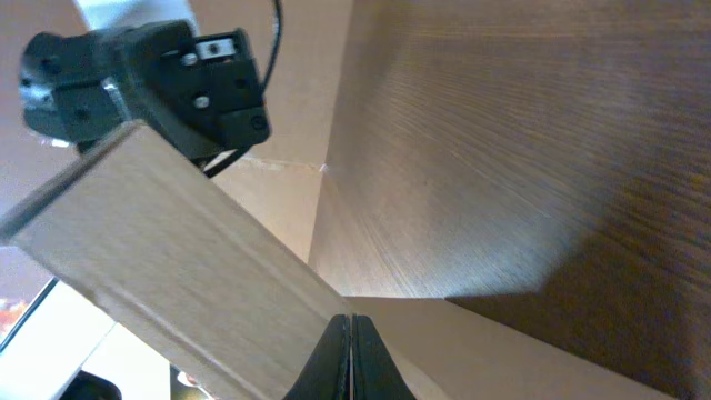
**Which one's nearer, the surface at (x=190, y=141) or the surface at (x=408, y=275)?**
The surface at (x=190, y=141)

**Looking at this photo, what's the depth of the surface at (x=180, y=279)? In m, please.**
Approximately 0.091 m

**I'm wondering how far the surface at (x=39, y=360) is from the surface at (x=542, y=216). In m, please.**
Approximately 0.386 m

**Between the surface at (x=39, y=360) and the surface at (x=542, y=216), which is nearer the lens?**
The surface at (x=542, y=216)

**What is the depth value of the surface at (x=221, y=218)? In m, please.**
Approximately 0.095 m

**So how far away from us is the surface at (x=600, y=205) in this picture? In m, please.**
Approximately 0.186 m

